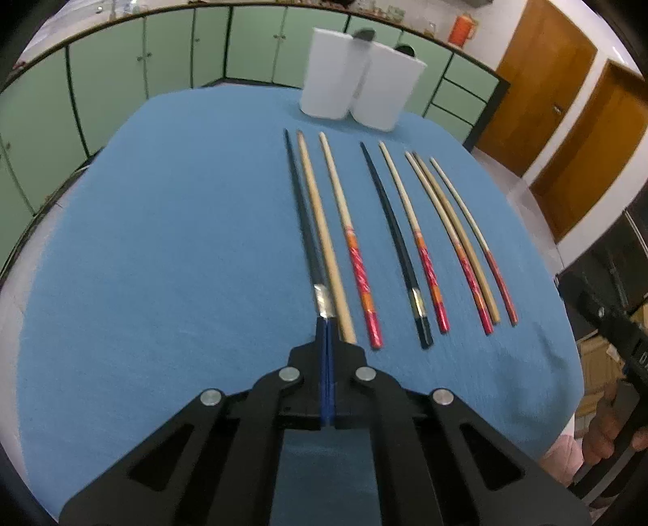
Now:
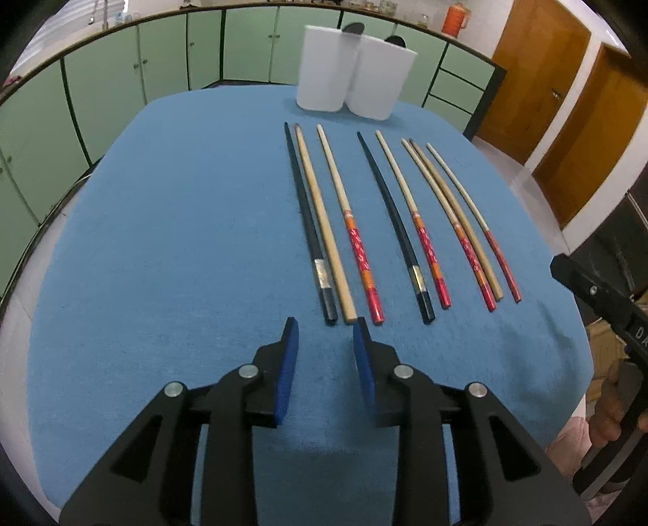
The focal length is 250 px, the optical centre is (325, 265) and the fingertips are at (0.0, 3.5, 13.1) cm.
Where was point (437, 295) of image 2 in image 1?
[436, 320]
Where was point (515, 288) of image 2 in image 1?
[512, 311]
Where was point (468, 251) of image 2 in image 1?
[468, 272]
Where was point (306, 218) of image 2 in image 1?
[306, 234]
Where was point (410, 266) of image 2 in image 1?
[410, 288]
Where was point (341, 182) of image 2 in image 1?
[343, 196]
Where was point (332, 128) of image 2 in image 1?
[335, 136]
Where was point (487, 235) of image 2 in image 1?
[487, 256]
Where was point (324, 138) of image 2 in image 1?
[326, 148]
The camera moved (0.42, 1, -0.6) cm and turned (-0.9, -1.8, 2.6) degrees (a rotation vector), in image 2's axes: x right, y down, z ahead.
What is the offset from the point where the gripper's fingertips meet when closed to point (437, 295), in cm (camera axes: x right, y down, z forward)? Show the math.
Same point in image 1: (436, 320)
Lens distortion: too large to triangulate
Depth ≈ 16.4 cm
Right of the camera ≈ 7.9 cm
Down from the camera ≈ 2.2 cm
From the fingertips = (right, down, depth) − fingertips = (7.9, 2.2, 16.4) − (0.0, 3.5, 13.1) = (7.9, -1.3, 3.3) cm
Would closing now pinch that exact spot? no
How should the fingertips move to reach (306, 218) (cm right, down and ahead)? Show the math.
Same point in image 1: (306, 234)
Lens distortion: small
Without the rotation = (306, 234) rotated by (0.9, 1.8, -2.6) degrees = (312, 231)
Parallax in y = 231 − 218 = 13 px
Pixels from centre = 231 − 265 = -34 px
Depth = (focal length × move down − pixels from centre × move ahead) / parallax = (250 × 1 − (-34) × (-0.6)) / 13 = (250 − 20.4) / 13 = 229.6 / 13 = 17.7 cm
Right of the camera = (x − centre x) × depth / focal length = (306 − 325) × 17.7 / 250 = -1.3 cm
Down from the camera = (y − centre y) × depth / focal length = (218 − 265) × 17.7 / 250 = -3.3 cm
From the fingertips = (right, down, depth) − fingertips = (-1.3, -3.3, 17.7) − (0.0, 3.5, 13.1) = (-1.3, -6.8, 4.6) cm
Would closing now pinch that exact spot? no
